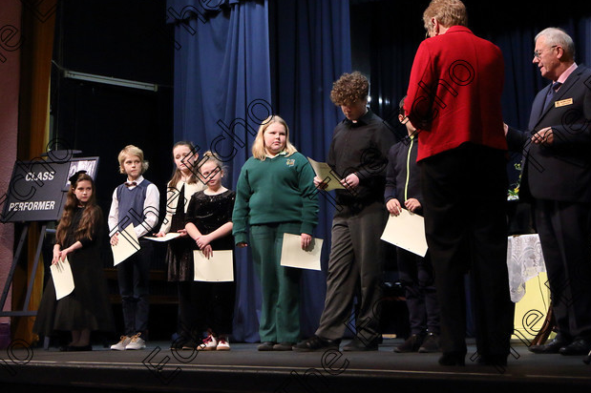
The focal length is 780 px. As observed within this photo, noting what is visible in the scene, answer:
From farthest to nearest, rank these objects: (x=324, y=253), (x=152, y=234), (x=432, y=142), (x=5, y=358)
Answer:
(x=324, y=253)
(x=152, y=234)
(x=5, y=358)
(x=432, y=142)

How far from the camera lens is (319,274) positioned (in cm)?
616

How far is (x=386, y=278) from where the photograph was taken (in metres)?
6.62

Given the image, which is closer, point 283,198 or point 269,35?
point 283,198

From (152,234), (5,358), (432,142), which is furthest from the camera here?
(152,234)

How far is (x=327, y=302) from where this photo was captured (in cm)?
417

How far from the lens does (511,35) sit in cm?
674

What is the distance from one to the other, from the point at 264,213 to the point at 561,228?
164cm

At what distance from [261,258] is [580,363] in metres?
2.03

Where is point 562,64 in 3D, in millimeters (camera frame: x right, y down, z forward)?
(1265, -626, 3705)

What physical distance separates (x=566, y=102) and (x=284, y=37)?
136 inches

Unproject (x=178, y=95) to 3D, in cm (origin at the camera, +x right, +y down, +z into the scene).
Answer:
(-102, -88, 676)

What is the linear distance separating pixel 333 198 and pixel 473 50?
3503 millimetres

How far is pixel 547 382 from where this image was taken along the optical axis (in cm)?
209

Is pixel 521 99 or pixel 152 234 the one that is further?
pixel 521 99

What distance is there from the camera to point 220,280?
455cm

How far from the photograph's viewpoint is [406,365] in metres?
2.76

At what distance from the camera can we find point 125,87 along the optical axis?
769 cm

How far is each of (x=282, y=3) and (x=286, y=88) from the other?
2.48 feet

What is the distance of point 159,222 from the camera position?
22.6 feet

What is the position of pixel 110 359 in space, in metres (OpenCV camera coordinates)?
(-0.84, 0.74, 3.54)

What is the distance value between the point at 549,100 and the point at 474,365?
1.59 metres

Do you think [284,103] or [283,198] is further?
[284,103]
